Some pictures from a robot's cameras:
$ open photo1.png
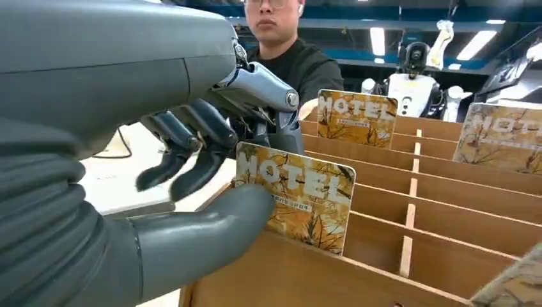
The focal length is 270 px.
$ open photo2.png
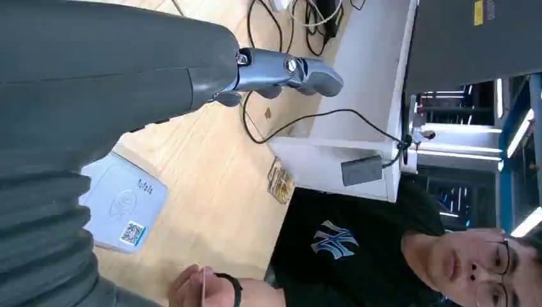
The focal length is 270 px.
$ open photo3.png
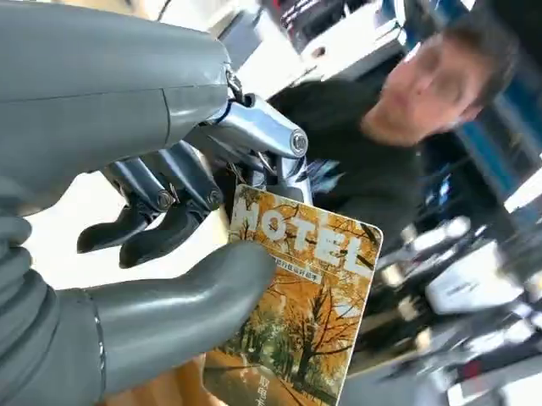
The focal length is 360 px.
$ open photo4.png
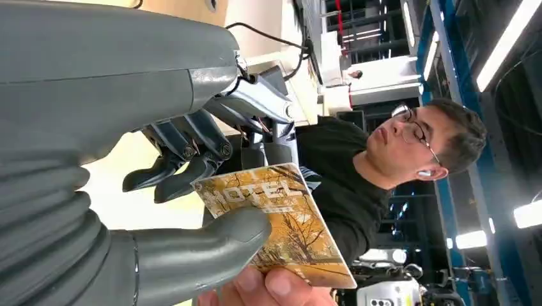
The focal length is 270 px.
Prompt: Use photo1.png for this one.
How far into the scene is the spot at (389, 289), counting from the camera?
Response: The range from the camera to the spot at (389, 289) is 11.4 cm.

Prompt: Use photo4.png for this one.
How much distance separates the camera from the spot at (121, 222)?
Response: The picture puts the spot at (121, 222) at a depth of 40.4 cm.

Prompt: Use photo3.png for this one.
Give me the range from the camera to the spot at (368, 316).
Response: The spot at (368, 316) appears at a camera distance of 214.7 cm.

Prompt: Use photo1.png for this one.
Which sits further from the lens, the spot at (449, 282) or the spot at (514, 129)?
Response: Between the spot at (514, 129) and the spot at (449, 282), the greater distance from the camera belongs to the spot at (514, 129).

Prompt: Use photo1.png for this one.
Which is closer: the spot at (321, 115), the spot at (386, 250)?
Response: Of the spot at (321, 115) and the spot at (386, 250), the shallower in depth is the spot at (386, 250).

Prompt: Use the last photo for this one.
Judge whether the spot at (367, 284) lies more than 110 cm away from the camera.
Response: Yes

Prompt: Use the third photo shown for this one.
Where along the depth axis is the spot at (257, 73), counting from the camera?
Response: The picture puts the spot at (257, 73) at a depth of 62.4 cm.

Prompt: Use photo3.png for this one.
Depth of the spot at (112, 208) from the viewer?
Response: Judging by eye, the spot at (112, 208) is 45.1 cm from the camera.

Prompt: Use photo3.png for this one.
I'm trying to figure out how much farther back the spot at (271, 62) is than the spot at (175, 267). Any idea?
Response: Relative to the camera, the spot at (271, 62) is deeper than the spot at (175, 267) by 11.4 cm.

